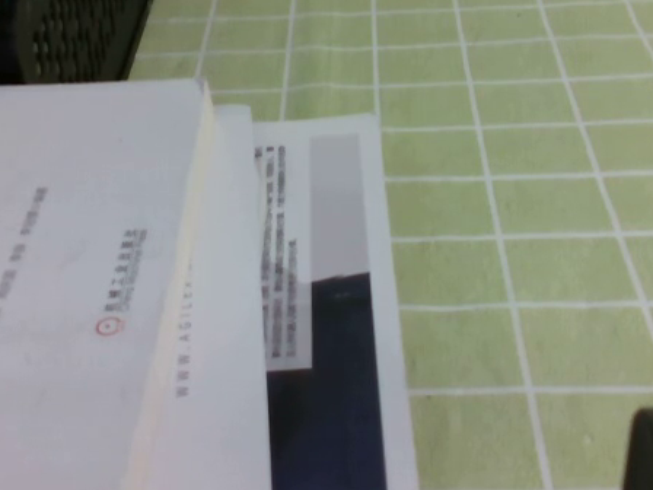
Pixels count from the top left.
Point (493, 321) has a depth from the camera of 12.8 inches.
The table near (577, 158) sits 15.7 inches from the camera.
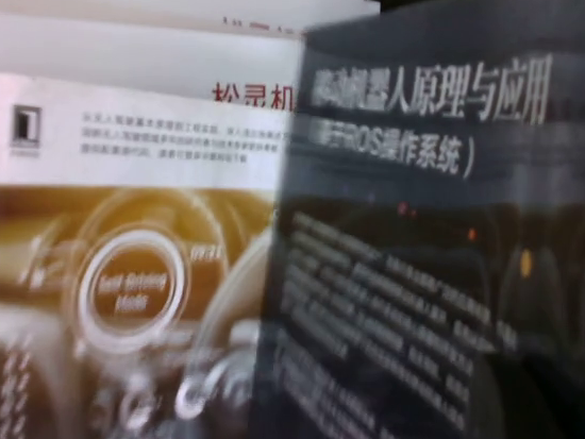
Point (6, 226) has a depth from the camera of 6.9 inches.
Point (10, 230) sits 7.0 inches from the camera.
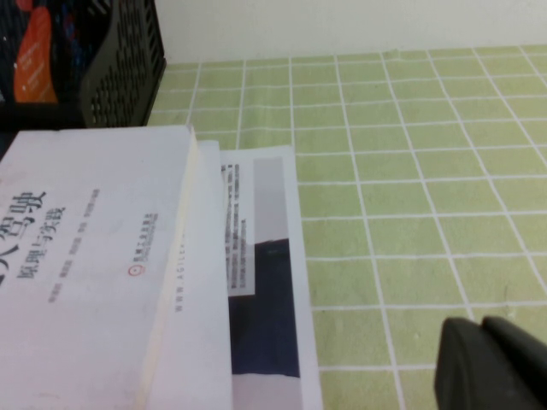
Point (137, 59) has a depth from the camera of 17.7 inches.
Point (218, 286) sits 9.1 inches from the camera.
